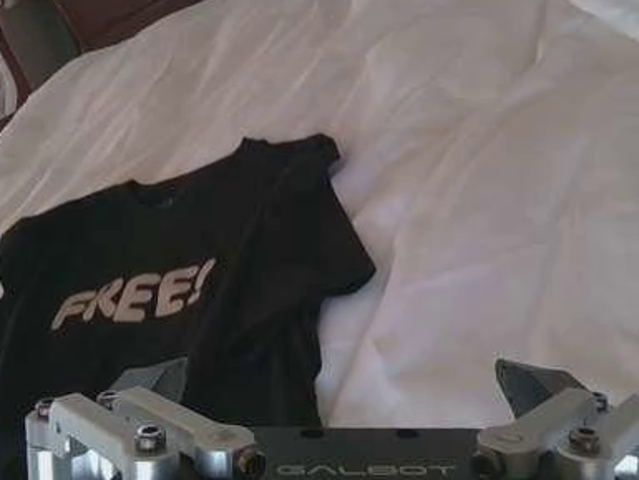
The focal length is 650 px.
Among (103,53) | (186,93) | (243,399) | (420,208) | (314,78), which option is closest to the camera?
(243,399)

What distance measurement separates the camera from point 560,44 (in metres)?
0.638

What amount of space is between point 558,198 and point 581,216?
0.086 ft

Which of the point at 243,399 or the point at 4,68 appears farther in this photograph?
the point at 4,68

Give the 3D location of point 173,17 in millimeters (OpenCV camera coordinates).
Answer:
(-357, -545, 1571)

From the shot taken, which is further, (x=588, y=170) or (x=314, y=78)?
(x=314, y=78)

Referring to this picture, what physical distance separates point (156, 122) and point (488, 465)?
3.057 feet

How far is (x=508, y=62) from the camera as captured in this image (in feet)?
2.119

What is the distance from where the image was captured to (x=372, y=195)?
57.4 centimetres

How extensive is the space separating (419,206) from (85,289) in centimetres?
34.5

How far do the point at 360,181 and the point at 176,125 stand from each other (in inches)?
17.10

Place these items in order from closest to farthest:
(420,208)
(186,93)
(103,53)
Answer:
(420,208) < (186,93) < (103,53)

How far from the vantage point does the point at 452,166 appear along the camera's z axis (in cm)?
53.4

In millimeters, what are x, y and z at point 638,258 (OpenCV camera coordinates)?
(190, 11, 389)

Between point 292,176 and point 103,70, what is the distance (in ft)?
3.302

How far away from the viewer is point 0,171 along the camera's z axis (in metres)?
1.178

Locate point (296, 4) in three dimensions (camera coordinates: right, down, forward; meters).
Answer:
(-0.042, -0.424, 1.156)

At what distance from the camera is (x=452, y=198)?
0.502 metres

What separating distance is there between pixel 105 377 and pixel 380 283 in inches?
9.26

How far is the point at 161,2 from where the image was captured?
3008 millimetres

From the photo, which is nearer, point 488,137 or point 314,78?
point 488,137

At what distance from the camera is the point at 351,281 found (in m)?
0.482

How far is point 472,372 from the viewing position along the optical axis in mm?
381
